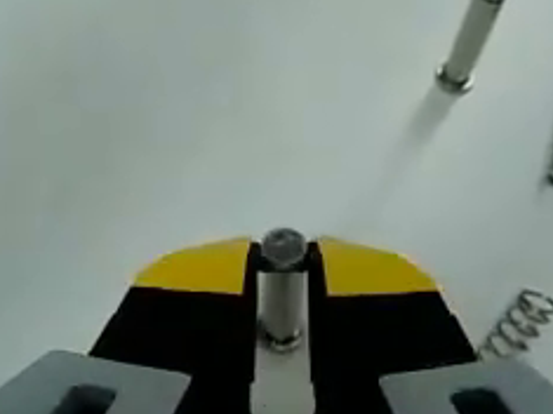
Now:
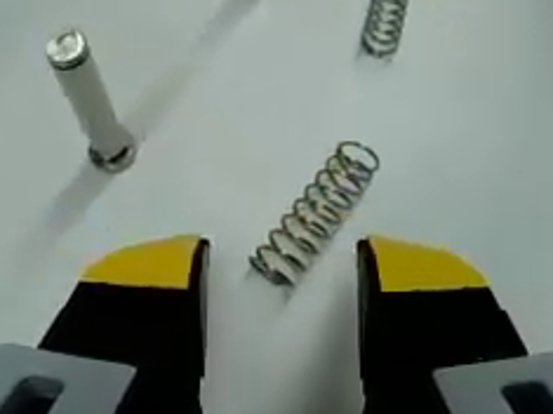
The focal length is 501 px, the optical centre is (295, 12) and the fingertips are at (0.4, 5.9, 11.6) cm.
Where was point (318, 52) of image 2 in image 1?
[503, 182]
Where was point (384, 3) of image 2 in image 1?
out of view
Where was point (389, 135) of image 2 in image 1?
out of view
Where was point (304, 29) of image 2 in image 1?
[490, 152]
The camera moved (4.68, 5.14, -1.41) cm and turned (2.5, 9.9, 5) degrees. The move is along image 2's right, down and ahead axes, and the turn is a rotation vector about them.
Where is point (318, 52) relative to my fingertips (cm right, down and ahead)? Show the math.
Same point in image 1: (503, 182)
Lens distortion: too large to triangulate
Estimated depth ≈ 19.6 cm
Right of the camera = (x − centre x) × depth / focal length = (318 − 295) × 19.6 / 501 = 0.9 cm
Down from the camera = (y − centre y) × depth / focal length = (52 − 12) × 19.6 / 501 = 1.6 cm
Offset = (right, down, depth) − fingertips = (0.9, 1.6, 19.6) − (0.4, 5.9, 11.6) = (0.5, -4.3, 8.0) cm
Between the fingers? no
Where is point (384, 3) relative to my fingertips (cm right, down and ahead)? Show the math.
Same point in image 1: out of view, so can't triangulate
Estimated depth ≈ 20.8 cm
Right of the camera = (x − centre x) × depth / focal length = (384 − 295) × 20.8 / 501 = 3.7 cm
Down from the camera = (y − centre y) × depth / focal length = (3 − 12) × 20.8 / 501 = -0.4 cm
Offset = (right, down, depth) − fingertips = (3.7, -0.4, 20.8) − (0.4, 5.9, 11.6) = (3.3, -6.3, 9.2) cm
Between the fingers? no
